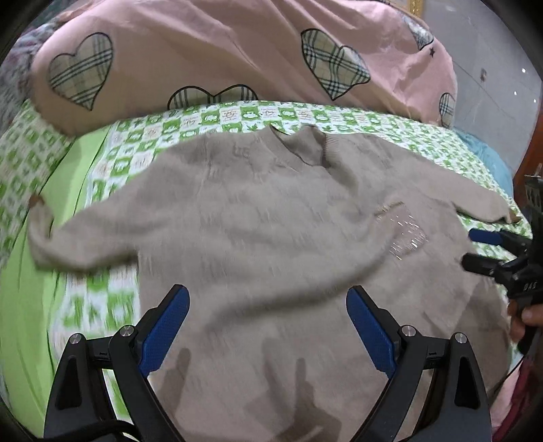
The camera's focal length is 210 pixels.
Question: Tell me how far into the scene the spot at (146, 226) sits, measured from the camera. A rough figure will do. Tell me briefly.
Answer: Approximately 25 cm.

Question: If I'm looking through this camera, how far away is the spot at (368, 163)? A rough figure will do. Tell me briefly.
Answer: Depth: 34 cm.

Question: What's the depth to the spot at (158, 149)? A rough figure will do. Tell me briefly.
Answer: About 34 cm.

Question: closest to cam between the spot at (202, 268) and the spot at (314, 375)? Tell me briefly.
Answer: The spot at (314, 375) sits closer.

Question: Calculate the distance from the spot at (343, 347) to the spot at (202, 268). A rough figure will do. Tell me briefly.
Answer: Looks like 17 cm.

